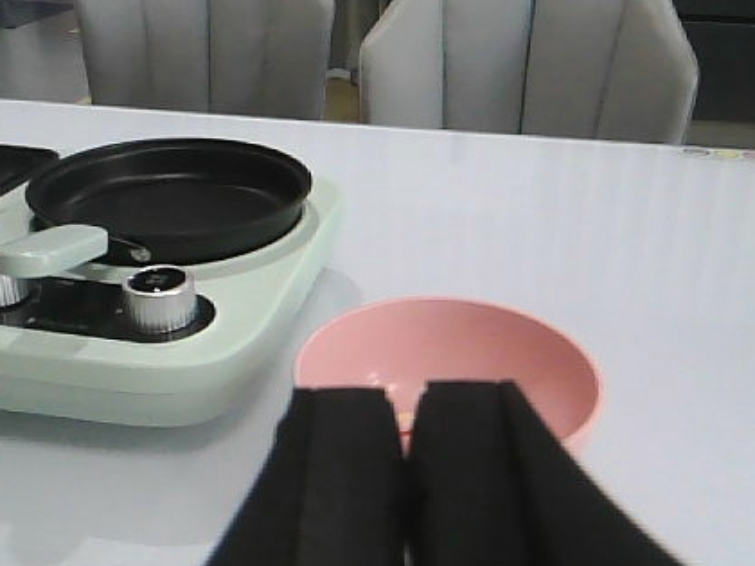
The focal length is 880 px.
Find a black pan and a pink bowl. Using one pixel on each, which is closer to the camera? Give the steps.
Black pan: at (177, 202), depth: about 55.7 cm
Pink bowl: at (396, 345), depth: about 42.9 cm
Depths: 42.9 < 55.7
Closer: pink bowl
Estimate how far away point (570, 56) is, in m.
1.308
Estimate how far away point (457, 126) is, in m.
1.354
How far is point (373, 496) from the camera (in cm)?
9.1
